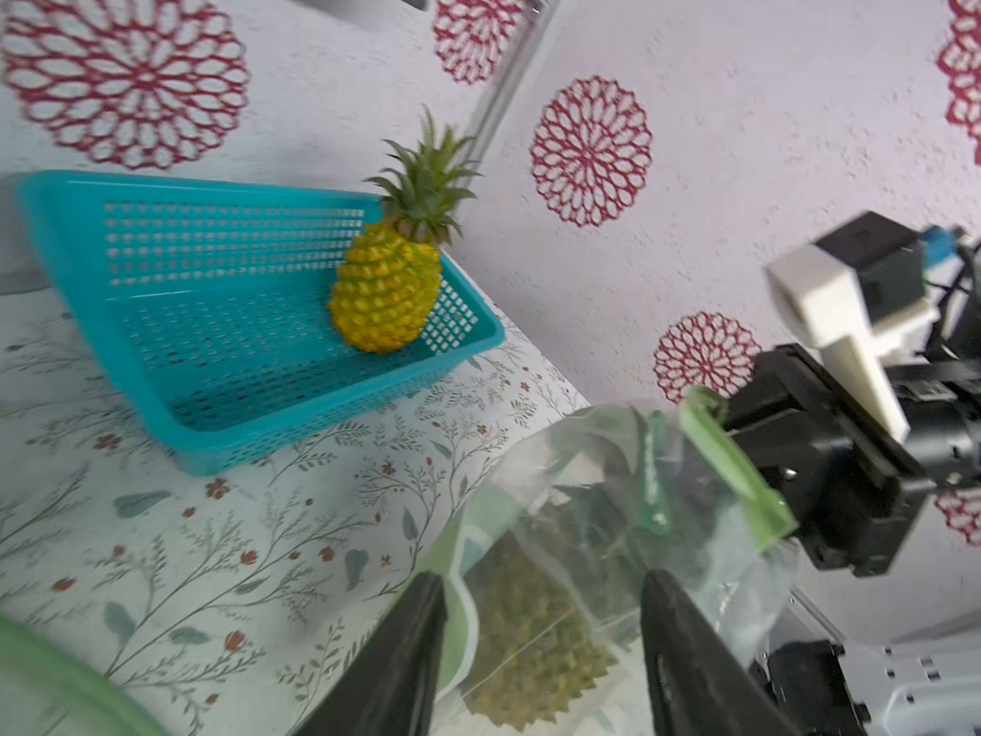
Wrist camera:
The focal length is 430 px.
| fingertip approach offset of the pineapple at [389, 276] | 0.385 m |
| the pineapple at [389, 276] offset from gripper (L/R) | 0.177 m left |
